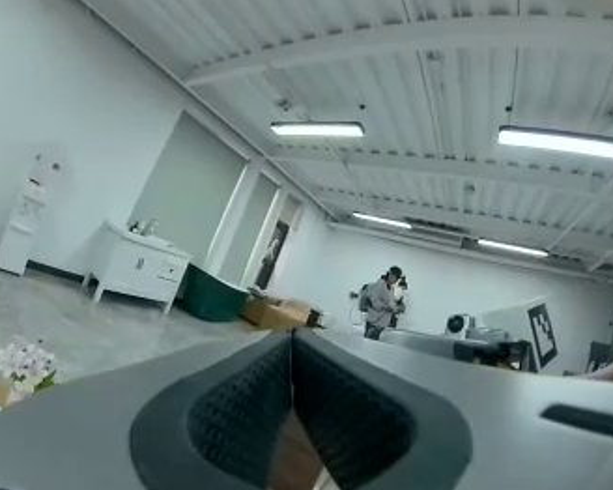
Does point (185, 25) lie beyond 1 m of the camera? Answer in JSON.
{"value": true}
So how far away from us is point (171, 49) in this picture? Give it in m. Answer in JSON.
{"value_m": 2.61}
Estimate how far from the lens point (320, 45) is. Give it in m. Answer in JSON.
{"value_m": 1.91}
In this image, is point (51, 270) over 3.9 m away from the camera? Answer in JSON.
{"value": false}
